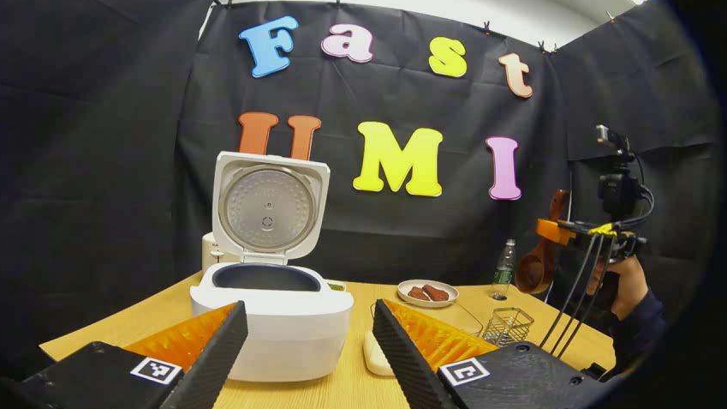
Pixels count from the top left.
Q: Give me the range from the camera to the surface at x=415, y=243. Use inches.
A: 38.4 in
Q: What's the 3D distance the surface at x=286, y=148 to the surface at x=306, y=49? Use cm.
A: 47.5 cm
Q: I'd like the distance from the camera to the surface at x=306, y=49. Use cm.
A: 89.6 cm
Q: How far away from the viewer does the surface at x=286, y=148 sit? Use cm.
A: 90.7 cm
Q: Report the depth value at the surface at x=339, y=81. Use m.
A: 0.925 m
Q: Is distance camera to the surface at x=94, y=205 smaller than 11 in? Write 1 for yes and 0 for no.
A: 0
